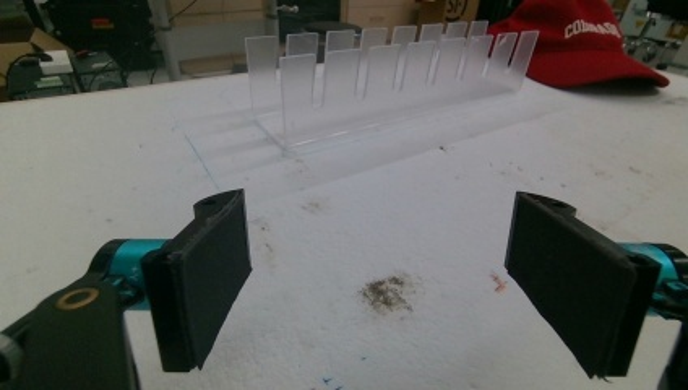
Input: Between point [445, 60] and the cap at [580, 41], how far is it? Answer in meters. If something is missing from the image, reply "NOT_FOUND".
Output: ~0.264 m.
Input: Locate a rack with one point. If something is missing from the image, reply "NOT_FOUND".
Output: [382, 77]
